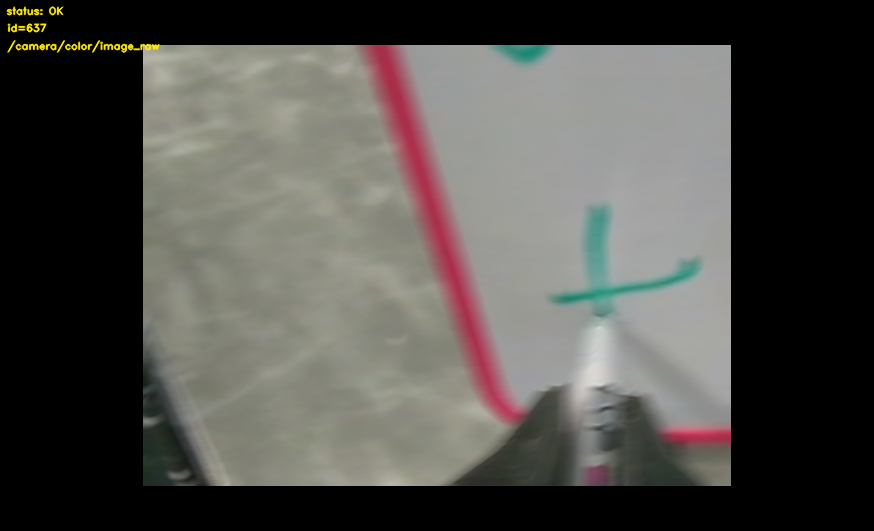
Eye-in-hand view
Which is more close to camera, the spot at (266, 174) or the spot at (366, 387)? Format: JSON {"result": "spot at (366, 387)"}
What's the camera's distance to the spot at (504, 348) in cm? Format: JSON {"result_cm": 21.1}
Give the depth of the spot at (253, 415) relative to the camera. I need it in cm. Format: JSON {"result_cm": 29.5}
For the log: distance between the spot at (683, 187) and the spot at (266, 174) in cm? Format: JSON {"result_cm": 20.9}
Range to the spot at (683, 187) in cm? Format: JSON {"result_cm": 16.2}
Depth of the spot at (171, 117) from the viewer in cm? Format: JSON {"result_cm": 35.9}
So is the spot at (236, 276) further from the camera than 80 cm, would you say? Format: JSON {"result": false}
